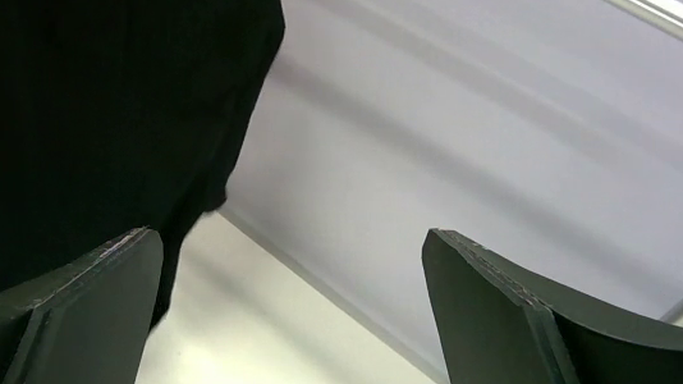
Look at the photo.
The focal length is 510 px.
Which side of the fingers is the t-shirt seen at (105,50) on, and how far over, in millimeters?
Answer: 133 mm left
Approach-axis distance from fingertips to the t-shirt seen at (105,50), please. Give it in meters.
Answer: 0.217 m
